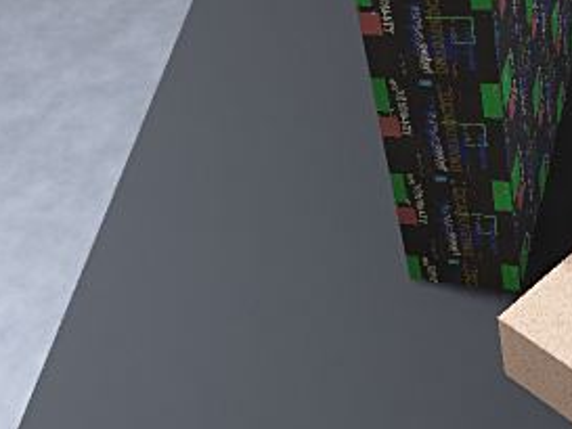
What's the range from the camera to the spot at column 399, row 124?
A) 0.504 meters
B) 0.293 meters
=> A
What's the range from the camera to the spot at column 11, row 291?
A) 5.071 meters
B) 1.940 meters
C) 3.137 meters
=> B
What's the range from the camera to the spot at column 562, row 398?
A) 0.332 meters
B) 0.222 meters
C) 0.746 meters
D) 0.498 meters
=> D
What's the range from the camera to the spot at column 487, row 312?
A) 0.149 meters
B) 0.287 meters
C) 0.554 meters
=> C
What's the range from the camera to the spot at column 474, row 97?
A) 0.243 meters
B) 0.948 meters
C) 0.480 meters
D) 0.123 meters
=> C
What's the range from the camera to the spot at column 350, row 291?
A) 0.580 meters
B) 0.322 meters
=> A
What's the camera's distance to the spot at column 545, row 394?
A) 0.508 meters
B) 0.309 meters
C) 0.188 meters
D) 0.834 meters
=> A
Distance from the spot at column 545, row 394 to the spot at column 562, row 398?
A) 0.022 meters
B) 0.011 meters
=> B
